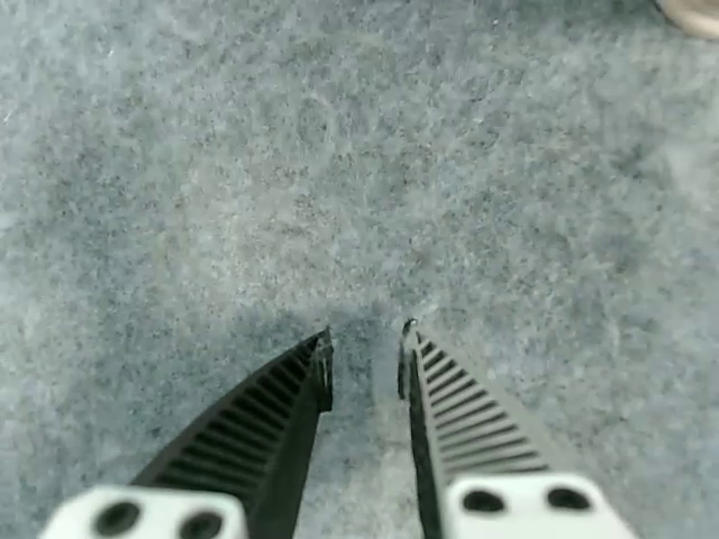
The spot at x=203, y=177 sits 148 millimetres from the camera.
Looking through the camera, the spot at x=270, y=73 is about 144 millimetres away.
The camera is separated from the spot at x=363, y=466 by 137 millimetres.
